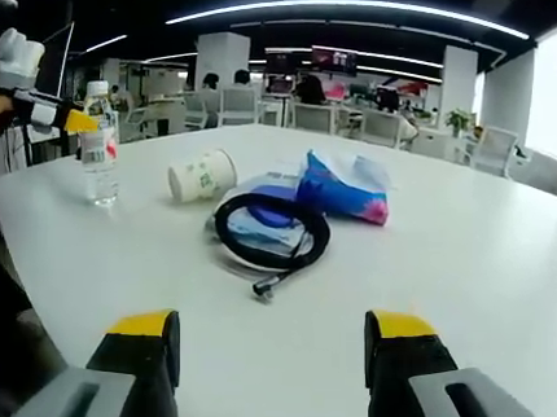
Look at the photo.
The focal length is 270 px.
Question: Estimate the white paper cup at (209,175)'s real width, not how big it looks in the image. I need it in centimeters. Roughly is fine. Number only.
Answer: 6

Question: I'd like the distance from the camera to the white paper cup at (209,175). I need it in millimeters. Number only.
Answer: 400

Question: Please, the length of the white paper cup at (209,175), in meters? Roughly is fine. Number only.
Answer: 0.10

